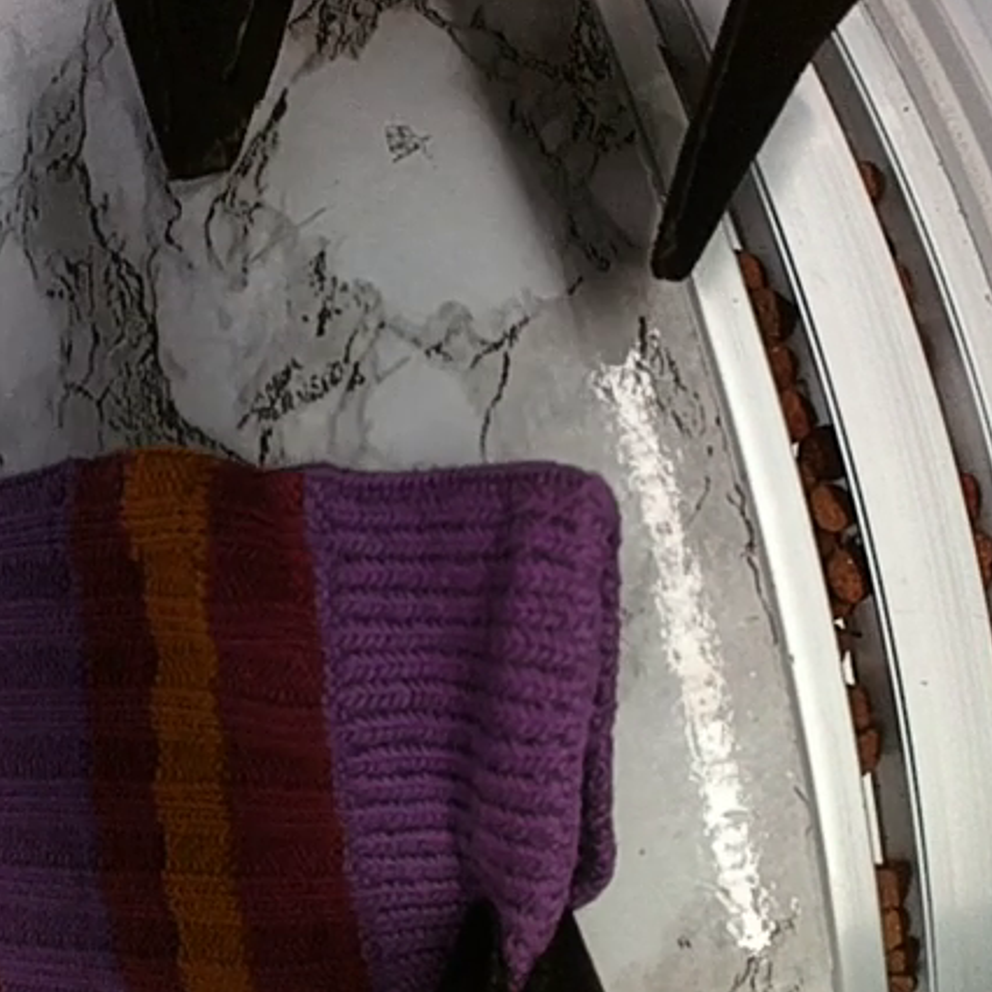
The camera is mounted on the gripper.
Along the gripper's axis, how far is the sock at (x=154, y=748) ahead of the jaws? That'd be 0.9 cm.
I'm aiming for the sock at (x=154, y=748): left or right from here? My answer: left.
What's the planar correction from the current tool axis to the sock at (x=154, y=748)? You'd move 4.7 cm to the left and 2.3 cm up.
